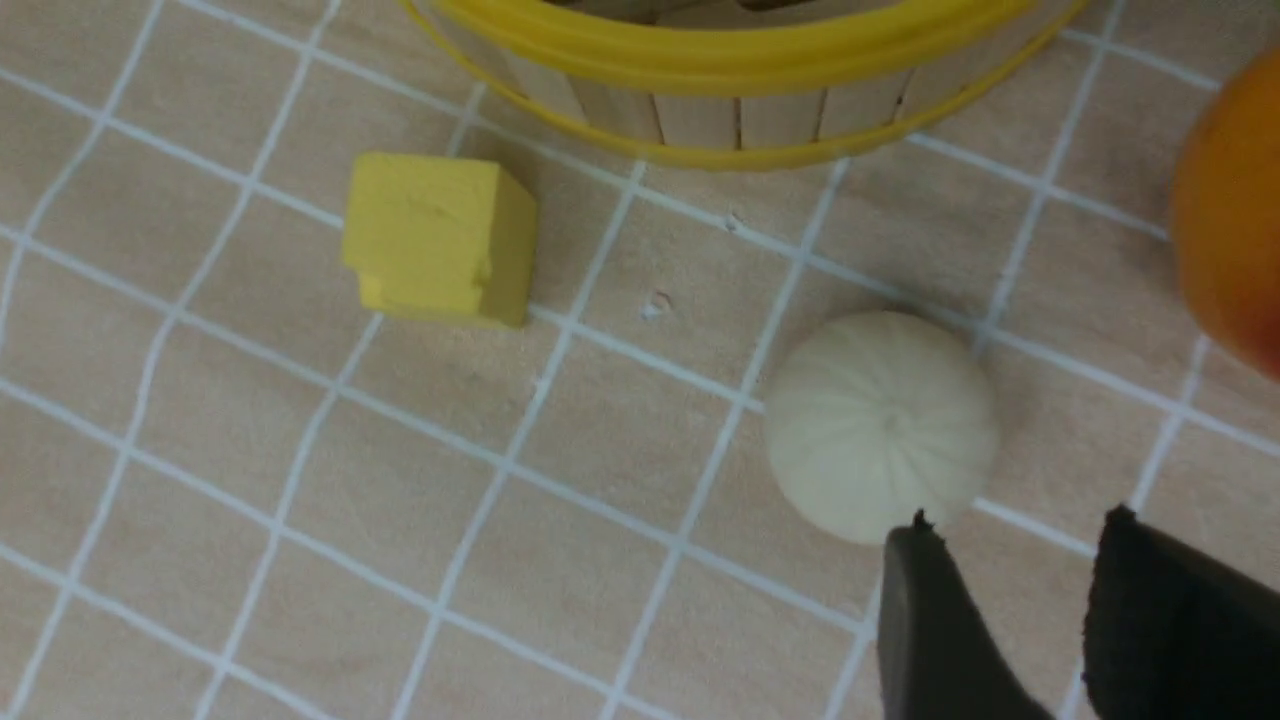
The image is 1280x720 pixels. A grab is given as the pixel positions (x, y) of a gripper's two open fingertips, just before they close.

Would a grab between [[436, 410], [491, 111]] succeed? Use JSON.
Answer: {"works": false, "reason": "blocked"}

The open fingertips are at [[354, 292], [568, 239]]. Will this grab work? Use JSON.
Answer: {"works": true}

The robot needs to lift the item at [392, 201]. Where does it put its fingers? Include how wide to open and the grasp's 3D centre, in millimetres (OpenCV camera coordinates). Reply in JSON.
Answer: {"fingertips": [[451, 143], [457, 374]], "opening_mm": 60, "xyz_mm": [-52, -30, 232]}

